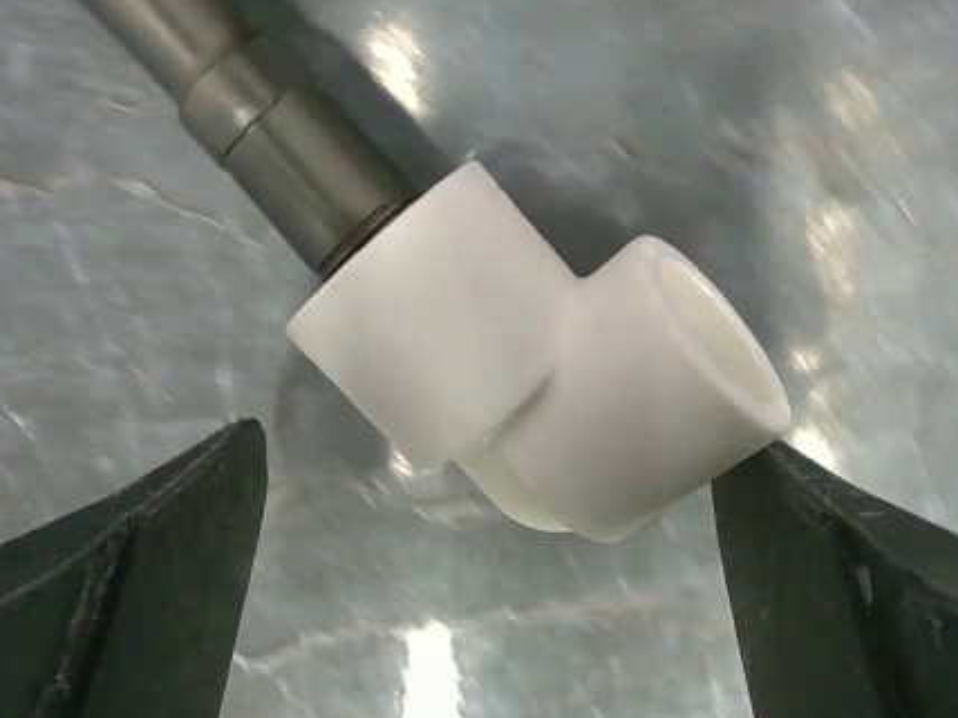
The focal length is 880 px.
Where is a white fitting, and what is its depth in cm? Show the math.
Pixel: (589, 399)
Opposite edges: (404, 213), (682, 496)
Size in pixels = √((682 - 404)² + (496 - 213)²) = 397 px
True size ≈ 5.6 cm
Distance = focal length × true size / size in pixels = 880 × 5.6 / 397 = 12.4 cm
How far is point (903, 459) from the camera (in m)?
0.151
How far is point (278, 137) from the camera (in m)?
0.128
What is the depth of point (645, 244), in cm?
12.6
